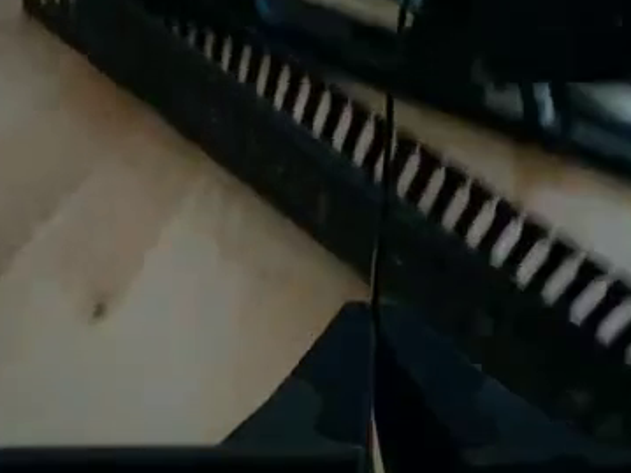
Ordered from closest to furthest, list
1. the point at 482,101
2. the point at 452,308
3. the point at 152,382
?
the point at 152,382
the point at 452,308
the point at 482,101

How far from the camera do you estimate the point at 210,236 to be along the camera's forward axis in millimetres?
256

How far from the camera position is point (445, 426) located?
0.06 meters

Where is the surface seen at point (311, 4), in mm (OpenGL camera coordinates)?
(-3, 177, -437)

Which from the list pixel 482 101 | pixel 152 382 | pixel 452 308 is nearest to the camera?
pixel 152 382

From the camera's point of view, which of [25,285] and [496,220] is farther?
[496,220]

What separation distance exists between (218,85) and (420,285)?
0.14 m

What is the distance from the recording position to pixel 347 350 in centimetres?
8.4

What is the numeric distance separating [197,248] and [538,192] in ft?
0.74

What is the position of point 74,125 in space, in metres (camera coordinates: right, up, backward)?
(-0.121, 0.055, -0.287)

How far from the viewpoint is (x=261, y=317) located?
232mm

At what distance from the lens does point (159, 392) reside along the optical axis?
0.644 feet

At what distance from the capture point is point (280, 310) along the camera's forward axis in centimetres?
23.7

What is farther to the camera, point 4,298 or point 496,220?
point 496,220

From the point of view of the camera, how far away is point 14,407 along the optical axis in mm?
179

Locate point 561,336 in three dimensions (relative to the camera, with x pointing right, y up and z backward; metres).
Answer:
(0.091, -0.037, -0.212)

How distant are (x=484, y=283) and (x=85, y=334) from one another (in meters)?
0.15

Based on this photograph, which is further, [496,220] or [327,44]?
[327,44]

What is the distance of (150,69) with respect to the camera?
30.3 cm

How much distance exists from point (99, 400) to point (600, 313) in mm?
201

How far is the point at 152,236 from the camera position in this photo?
247mm

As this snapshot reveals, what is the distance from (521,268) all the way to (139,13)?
0.23m

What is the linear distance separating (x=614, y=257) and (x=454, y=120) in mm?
137
